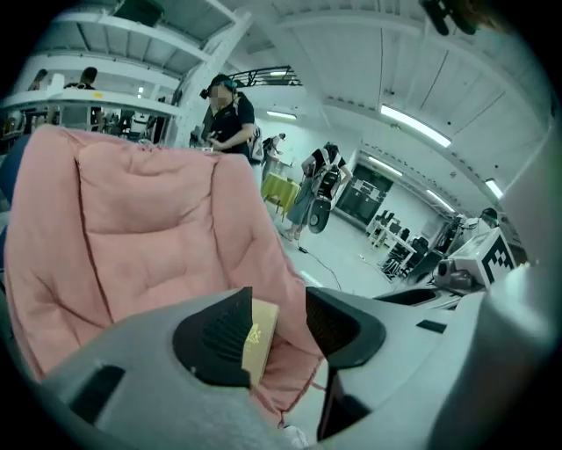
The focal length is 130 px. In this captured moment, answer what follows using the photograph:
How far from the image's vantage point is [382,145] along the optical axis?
9.898 feet

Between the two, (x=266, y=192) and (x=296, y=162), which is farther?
(x=296, y=162)

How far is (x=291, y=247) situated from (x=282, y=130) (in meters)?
4.075

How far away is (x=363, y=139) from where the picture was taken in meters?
3.355

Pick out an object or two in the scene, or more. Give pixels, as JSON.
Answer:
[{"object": "book", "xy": [259, 338]}]

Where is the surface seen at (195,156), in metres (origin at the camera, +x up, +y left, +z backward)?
(0.195, 0.252, -0.323)

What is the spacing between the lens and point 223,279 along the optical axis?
0.381 meters

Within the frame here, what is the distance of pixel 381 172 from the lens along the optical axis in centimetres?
463.9

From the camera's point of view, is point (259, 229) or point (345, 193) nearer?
point (259, 229)

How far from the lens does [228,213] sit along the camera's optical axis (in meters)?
0.391

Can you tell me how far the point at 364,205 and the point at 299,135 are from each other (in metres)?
4.046

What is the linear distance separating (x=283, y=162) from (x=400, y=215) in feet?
17.450

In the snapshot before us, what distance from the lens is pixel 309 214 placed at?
153.2cm

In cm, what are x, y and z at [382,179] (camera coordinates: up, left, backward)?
(186.6, -434.9, -478.8)

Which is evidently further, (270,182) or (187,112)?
(270,182)

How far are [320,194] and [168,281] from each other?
1.534 meters

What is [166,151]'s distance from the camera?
25.3 cm

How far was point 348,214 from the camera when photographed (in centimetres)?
572.8
